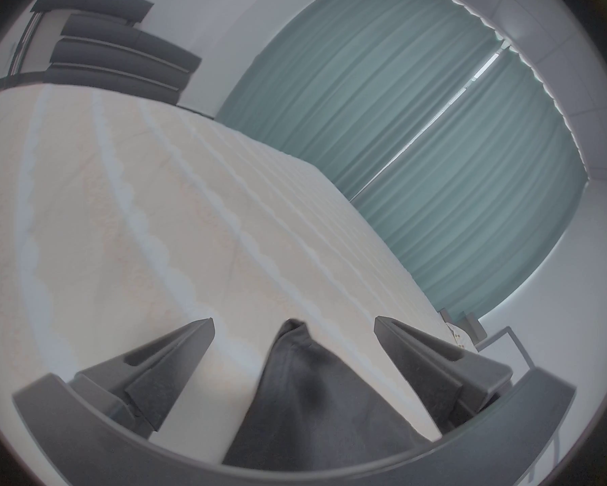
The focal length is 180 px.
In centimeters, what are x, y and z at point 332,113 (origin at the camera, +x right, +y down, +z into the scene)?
(23.8, -103.0, 118.1)

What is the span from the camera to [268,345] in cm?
10.3

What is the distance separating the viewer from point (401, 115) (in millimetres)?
1016

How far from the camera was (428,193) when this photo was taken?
1123 mm

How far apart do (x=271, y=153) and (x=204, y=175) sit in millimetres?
377

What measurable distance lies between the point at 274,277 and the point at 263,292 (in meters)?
0.022

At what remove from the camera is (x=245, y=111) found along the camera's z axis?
1404mm

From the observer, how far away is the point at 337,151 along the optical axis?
4.144 ft

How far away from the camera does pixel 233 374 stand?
0.076 m

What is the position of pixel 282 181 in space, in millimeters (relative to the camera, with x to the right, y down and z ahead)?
(-44, -129, 354)

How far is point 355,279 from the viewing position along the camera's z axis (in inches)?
11.03

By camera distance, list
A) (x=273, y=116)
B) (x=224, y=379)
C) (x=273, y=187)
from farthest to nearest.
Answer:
(x=273, y=116)
(x=273, y=187)
(x=224, y=379)

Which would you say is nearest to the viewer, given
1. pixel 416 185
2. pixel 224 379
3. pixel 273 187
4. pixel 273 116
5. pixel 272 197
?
pixel 224 379

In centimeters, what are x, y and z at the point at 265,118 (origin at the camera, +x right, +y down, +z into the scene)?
(-33.8, -114.7, 136.5)

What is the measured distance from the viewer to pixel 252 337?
100 mm

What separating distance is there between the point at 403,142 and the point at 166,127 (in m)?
1.422

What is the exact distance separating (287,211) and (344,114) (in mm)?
1349

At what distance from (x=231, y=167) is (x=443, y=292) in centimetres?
177.3

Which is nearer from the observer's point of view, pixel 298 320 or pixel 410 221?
pixel 298 320

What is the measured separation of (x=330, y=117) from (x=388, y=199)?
2.602 feet

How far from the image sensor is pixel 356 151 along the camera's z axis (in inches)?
47.86

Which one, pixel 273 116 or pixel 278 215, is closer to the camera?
pixel 278 215

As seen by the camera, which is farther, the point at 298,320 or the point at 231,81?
the point at 231,81
